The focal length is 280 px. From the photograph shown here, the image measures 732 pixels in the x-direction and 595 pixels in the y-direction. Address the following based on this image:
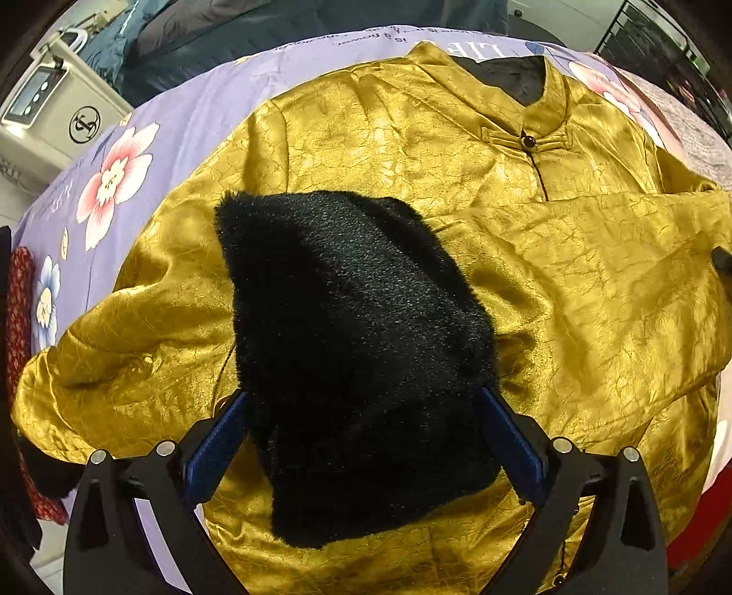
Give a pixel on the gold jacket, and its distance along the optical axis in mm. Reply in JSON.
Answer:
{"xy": [411, 151], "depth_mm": 158}

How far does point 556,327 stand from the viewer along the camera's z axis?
0.449ft

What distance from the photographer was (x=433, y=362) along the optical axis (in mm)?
98

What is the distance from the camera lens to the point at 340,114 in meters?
0.157

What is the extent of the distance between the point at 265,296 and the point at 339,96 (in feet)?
0.516

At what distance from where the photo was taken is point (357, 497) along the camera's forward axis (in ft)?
0.313

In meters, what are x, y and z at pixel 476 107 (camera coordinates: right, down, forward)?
(0.082, -0.151, 0.162)

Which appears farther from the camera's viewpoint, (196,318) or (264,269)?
(196,318)

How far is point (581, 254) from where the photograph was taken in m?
0.148

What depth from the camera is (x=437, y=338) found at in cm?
10.1

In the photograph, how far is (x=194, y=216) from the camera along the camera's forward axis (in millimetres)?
152

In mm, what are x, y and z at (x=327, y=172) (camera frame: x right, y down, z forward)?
(-24, -81, 156)

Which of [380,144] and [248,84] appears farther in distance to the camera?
[248,84]

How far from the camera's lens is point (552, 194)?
0.159 m

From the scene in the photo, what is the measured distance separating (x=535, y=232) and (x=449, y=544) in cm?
20.7

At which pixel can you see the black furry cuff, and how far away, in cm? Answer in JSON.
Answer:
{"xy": [347, 330], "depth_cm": 9.3}

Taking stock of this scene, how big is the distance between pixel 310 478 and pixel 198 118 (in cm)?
32.4

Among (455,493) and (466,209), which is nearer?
(455,493)

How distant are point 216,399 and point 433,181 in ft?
0.573
